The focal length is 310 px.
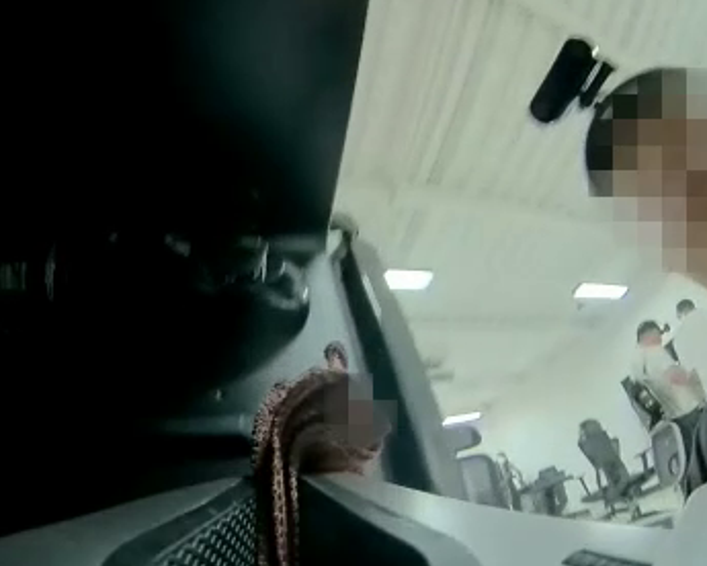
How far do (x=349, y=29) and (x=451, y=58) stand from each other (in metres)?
2.15

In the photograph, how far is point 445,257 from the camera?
286.0 cm

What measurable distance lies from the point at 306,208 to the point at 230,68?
0.10 m

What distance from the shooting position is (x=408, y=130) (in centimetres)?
203.1

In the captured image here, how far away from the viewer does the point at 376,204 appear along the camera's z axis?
7.599ft

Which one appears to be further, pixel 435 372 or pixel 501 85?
pixel 435 372

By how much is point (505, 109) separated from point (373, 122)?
0.98m

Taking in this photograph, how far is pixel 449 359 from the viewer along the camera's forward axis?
4.12 meters

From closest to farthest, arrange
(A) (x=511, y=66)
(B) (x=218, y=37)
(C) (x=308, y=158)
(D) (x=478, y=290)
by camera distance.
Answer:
(B) (x=218, y=37) < (C) (x=308, y=158) < (A) (x=511, y=66) < (D) (x=478, y=290)

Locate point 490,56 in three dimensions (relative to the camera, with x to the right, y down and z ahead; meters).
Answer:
(0.945, -1.463, 1.783)

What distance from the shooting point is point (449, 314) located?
346.4 cm

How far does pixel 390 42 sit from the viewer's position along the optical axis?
1620 mm

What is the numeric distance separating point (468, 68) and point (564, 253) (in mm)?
2371

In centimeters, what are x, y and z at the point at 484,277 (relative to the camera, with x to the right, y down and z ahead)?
(134.8, -6.3, 317.5)

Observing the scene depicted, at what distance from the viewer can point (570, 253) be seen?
3.30 meters

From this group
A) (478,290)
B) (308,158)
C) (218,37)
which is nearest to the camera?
(218,37)

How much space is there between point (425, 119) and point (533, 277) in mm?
2286

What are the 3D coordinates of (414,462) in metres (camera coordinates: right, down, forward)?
(0.038, 0.098, 0.158)

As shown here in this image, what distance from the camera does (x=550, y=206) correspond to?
275.5cm

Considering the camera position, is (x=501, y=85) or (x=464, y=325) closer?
(x=501, y=85)

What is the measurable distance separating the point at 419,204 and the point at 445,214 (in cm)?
27.4

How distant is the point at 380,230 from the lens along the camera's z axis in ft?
8.19

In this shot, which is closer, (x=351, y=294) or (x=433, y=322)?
(x=351, y=294)
